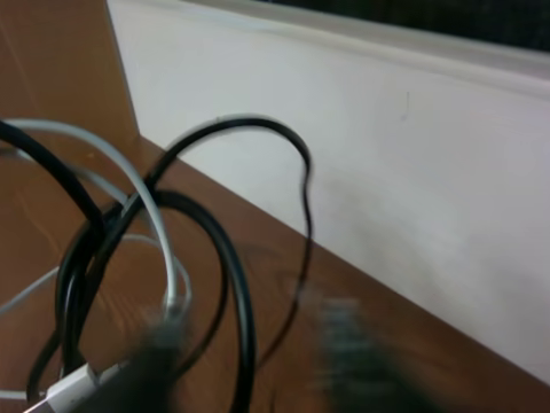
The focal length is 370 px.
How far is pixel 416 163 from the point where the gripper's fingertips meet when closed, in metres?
0.441

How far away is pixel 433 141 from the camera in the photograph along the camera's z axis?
456 millimetres

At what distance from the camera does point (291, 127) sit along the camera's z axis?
604mm

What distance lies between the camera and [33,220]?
0.746 metres

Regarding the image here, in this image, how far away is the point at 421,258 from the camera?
55.6 cm

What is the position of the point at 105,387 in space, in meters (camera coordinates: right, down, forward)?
(-0.028, 0.030, 0.060)

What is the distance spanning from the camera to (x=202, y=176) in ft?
2.849

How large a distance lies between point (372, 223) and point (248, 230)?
0.831 feet

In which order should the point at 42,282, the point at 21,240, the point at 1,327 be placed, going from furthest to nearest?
1. the point at 21,240
2. the point at 42,282
3. the point at 1,327

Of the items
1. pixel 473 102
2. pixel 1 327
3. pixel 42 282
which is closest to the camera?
pixel 473 102

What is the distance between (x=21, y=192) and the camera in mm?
821

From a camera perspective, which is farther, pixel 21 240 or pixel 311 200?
pixel 21 240

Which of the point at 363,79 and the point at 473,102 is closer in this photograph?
the point at 473,102

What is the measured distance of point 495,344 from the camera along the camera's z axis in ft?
1.776

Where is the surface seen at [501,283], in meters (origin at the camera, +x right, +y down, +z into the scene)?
(0.284, 0.098, 0.489)

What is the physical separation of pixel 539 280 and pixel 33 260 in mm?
789

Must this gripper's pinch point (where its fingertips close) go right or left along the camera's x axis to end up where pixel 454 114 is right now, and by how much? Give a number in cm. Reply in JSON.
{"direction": "right", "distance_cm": 20.5}

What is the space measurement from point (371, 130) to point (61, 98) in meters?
0.706

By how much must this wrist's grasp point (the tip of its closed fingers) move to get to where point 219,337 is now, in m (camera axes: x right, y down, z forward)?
(-0.077, 0.164, 0.462)

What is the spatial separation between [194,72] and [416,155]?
447 millimetres

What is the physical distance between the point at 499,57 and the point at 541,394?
0.426 m

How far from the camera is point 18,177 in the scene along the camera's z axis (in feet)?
2.677

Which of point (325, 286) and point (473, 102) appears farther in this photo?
point (325, 286)

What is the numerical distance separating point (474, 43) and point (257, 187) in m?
0.438

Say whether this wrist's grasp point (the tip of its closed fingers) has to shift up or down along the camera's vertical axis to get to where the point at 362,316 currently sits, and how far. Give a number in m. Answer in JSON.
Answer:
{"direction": "down", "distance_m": 0.136}

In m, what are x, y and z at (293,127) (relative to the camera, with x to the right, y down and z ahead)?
(0.029, -0.126, 0.600)

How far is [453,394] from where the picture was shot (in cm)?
50.3
